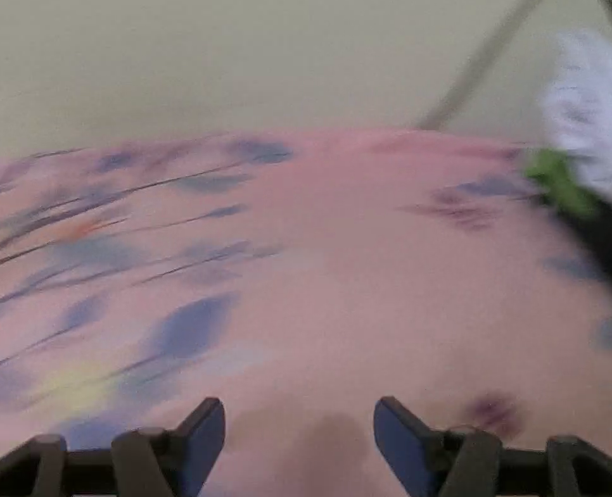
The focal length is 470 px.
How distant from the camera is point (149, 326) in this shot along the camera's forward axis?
0.651 feet

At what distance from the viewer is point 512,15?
0.39 meters

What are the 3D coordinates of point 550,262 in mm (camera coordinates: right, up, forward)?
(158, -6, 279)

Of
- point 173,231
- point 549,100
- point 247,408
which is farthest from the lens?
point 549,100

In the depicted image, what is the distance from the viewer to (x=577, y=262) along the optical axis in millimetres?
284

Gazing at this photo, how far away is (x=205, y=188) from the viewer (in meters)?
0.32

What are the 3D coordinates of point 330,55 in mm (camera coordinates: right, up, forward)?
(21, 167, 384)

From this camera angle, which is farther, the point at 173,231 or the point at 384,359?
the point at 173,231

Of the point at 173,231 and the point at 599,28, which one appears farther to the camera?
the point at 599,28

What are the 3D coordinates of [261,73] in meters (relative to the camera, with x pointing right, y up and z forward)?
(-0.037, 0.149, 0.381)

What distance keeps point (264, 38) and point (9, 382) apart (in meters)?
0.32

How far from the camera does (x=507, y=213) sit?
337mm

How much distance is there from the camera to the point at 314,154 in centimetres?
39.7

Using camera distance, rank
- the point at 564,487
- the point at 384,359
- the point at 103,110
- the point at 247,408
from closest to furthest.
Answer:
the point at 564,487 → the point at 247,408 → the point at 384,359 → the point at 103,110

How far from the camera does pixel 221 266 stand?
0.24 m

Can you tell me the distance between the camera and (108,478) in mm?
85

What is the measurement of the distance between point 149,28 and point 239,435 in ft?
1.05

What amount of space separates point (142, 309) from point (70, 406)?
61 millimetres

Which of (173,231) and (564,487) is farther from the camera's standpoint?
(173,231)

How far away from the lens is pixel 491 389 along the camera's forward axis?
0.18m

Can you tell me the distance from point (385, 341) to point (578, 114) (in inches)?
9.08

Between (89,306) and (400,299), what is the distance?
151 millimetres

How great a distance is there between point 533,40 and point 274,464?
45.3 centimetres
